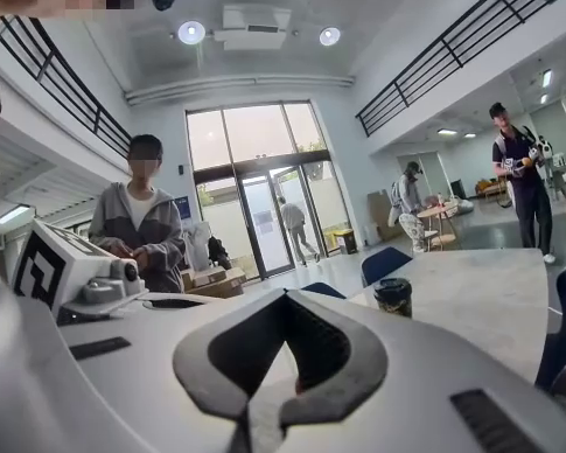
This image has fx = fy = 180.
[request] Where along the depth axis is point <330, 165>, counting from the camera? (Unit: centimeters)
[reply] The camera is 441.0 centimeters from point <330, 165>.
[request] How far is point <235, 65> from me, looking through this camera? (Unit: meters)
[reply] Roughly 3.343 meters from the viewpoint.
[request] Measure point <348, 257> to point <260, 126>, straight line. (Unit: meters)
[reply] Somewhere around 3.820 meters.
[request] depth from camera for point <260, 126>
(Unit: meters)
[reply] Roughly 4.052 meters from the viewpoint.
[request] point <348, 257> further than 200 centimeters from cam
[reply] Yes.
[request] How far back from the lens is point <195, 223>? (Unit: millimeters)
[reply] It's 3327 millimeters away.
